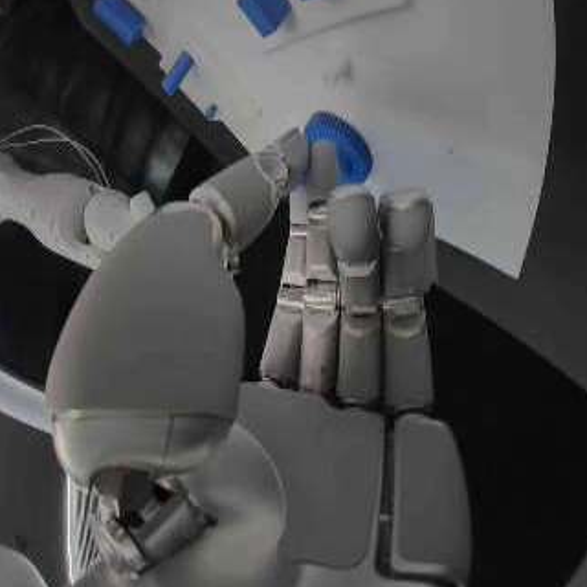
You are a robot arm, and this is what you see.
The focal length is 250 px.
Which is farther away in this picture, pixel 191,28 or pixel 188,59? pixel 188,59
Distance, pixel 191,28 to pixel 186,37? around 1.5 cm
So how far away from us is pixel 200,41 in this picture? around 15.7 cm
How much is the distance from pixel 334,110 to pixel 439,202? around 9.3 cm
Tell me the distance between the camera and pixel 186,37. around 15.8 cm
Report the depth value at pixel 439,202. around 15.8 cm
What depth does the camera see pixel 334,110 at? around 15.4 cm
